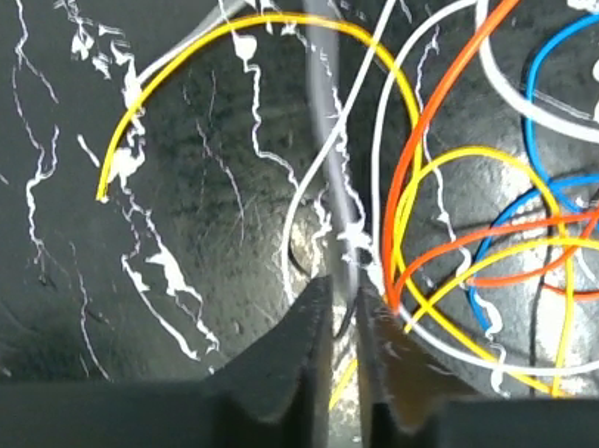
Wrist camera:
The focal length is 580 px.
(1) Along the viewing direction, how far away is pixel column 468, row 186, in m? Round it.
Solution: Approximately 0.18 m
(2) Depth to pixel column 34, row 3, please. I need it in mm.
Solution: Approximately 189 mm
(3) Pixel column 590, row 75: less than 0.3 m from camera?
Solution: Yes
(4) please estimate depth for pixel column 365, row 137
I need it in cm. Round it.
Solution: Approximately 18 cm
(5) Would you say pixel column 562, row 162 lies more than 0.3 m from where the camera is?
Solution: No
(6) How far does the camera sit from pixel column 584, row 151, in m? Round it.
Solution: Approximately 0.17 m
